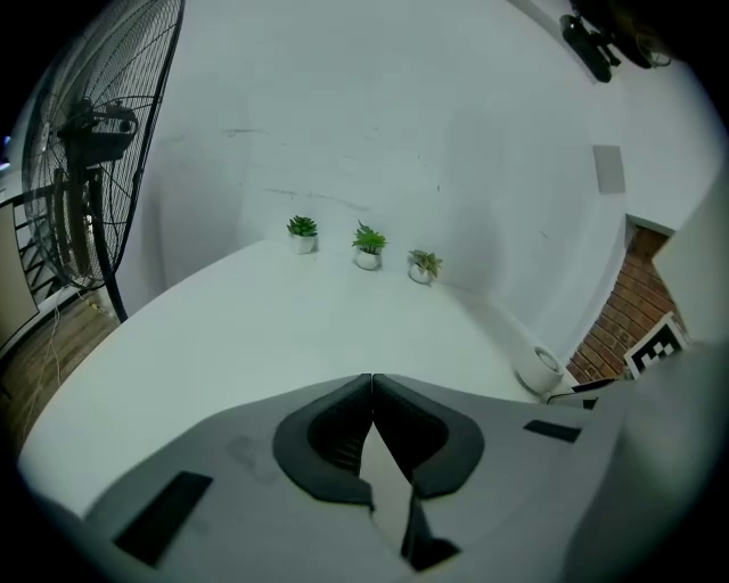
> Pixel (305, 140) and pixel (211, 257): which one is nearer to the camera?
Pixel (305, 140)
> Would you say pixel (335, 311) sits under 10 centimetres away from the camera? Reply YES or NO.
NO
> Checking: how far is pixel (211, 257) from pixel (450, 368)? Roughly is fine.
67 centimetres
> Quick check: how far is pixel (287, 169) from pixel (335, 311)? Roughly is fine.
38 centimetres
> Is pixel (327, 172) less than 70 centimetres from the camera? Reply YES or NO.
YES
